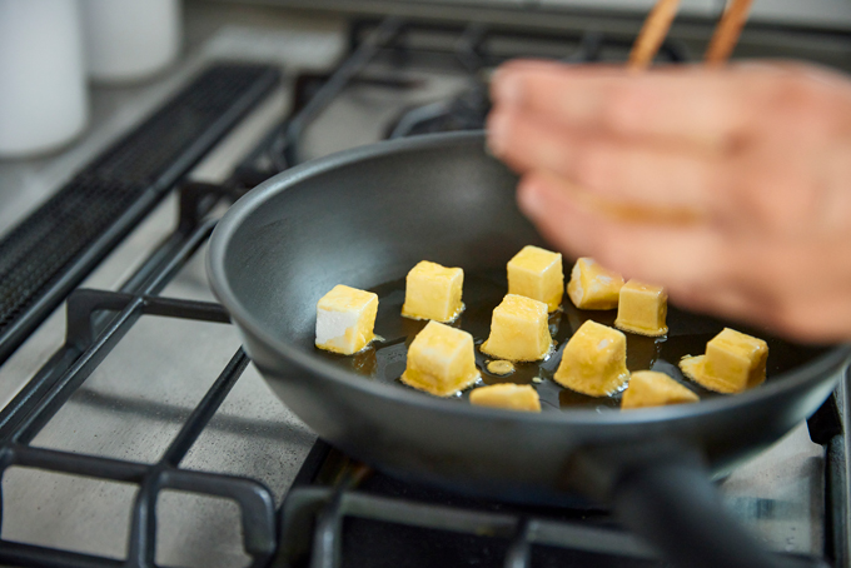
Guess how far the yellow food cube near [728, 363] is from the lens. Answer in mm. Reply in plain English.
The yellow food cube near [728, 363] sits 481 millimeters from the camera.
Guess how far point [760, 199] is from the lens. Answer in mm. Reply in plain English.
Point [760, 199] sits 369 millimeters from the camera.
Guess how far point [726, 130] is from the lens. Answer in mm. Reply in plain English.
Point [726, 130] sits 375 millimeters from the camera.
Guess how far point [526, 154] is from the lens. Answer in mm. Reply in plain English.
Point [526, 154] sits 399 millimeters from the camera.
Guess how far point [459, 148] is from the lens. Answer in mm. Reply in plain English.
Point [459, 148] sits 551 millimeters from the camera.
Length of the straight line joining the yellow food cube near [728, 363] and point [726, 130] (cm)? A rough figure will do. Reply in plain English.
Going straight from the yellow food cube near [728, 363] to point [726, 130] covers 13 centimeters.
